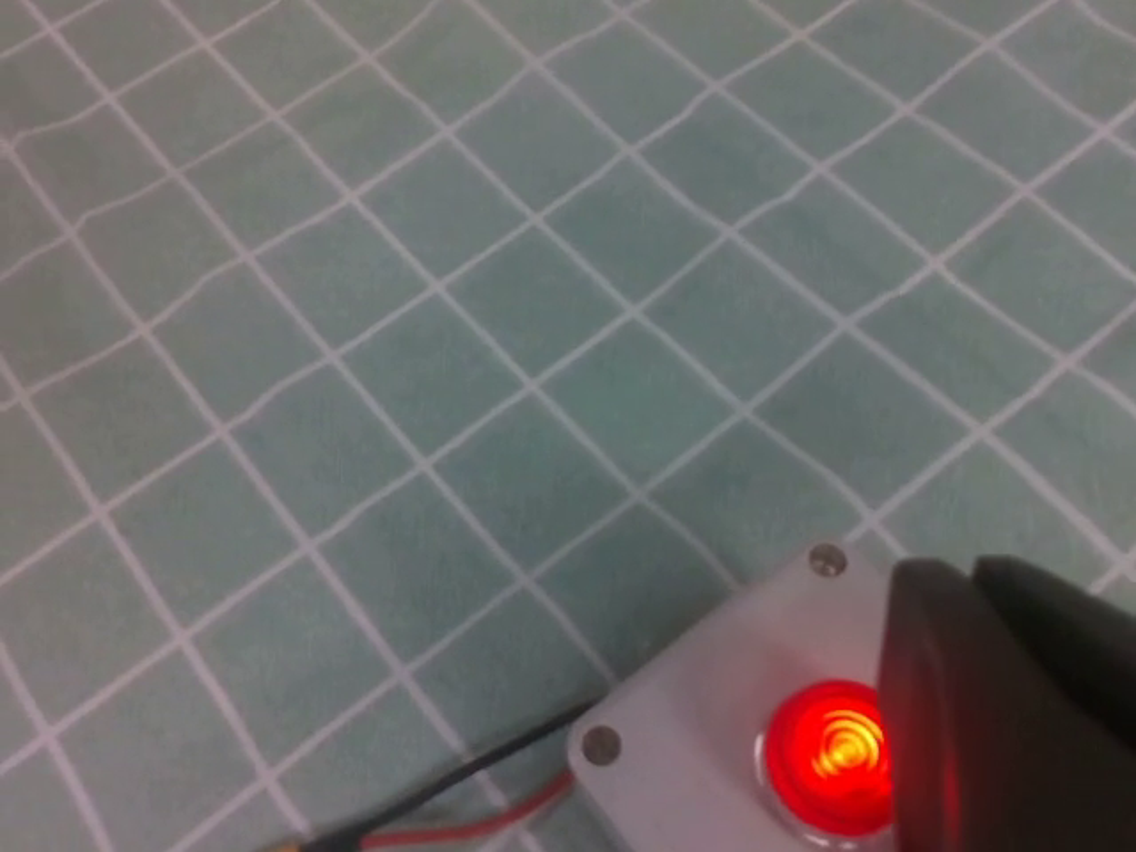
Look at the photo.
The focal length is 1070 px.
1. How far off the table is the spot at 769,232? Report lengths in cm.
0.0cm
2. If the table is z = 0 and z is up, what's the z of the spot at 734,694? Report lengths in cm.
7.1cm
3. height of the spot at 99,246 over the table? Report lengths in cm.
0.0cm
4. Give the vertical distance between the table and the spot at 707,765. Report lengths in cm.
7.0cm
